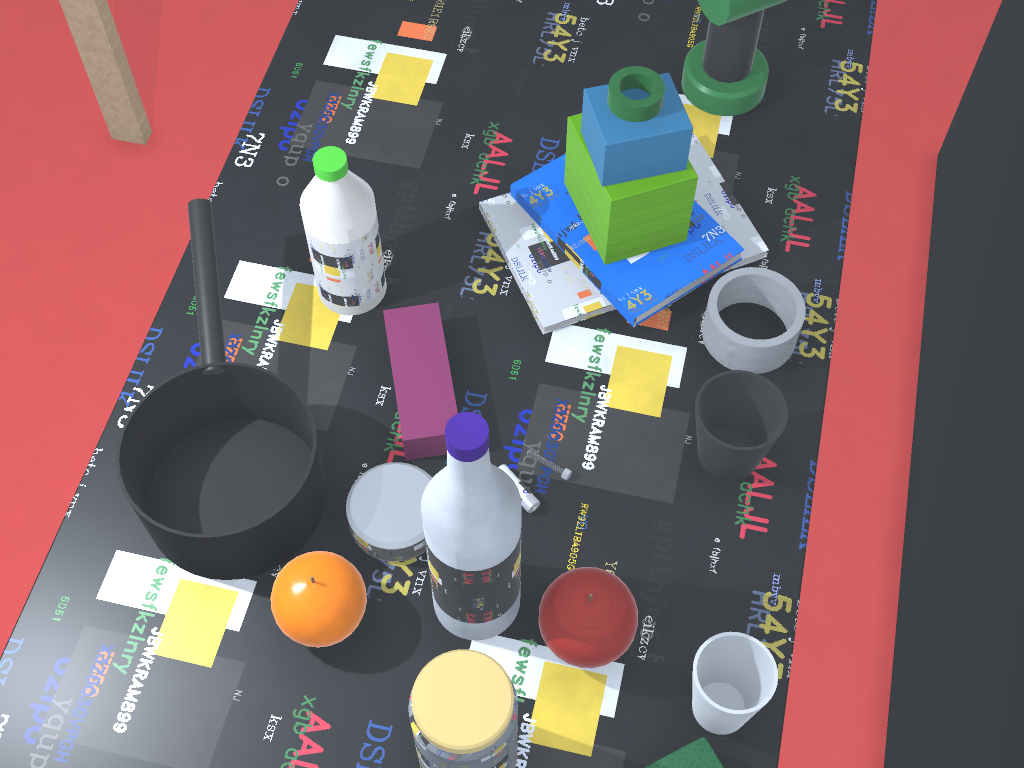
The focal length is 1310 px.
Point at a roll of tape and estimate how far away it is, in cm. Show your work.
Location: (633, 106)
Endpoints: (608, 91), (663, 96)
Size in the image = sqrt((663 - 608)^2 + (96 - 91)^2) = 55 px
Actual size ≈ 5.0 cm
Depth = focal length * actual size / size in the image = 1310 * 5.0 / 55 = 119.1 cm
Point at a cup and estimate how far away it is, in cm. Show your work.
Location: (731, 681)
Endpoints: (735, 632), (735, 731)
Size in the image = 731 - 632 = 99 px
Actual size ≈ 8.1 cm
Depth = focal length * actual size / size in the image = 1310 * 8.1 / 99 = 107.2 cm
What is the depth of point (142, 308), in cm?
243.8
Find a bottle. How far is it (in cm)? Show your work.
Location: (473, 535)
Endpoints: (423, 526), (521, 526)
Size in the image = 521 - 423 = 98 px
Actual size ≈ 7.3 cm
Depth = focal length * actual size / size in the image = 1310 * 7.3 / 98 = 97.6 cm
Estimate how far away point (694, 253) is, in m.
1.306
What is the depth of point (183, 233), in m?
2.529
